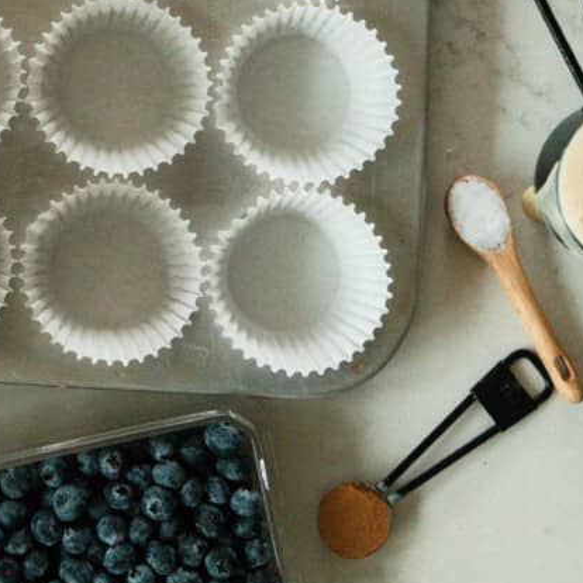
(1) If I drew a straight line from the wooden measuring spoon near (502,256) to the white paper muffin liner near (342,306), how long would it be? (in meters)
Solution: about 0.071 meters
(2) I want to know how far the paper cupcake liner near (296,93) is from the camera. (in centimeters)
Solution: about 67.0 centimeters
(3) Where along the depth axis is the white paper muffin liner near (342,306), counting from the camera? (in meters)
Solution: about 0.664 meters
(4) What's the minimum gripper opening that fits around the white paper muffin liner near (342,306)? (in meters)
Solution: about 0.078 meters
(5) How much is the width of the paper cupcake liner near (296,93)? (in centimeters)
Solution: about 7.7 centimeters
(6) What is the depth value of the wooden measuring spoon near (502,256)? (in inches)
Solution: about 25.9 inches
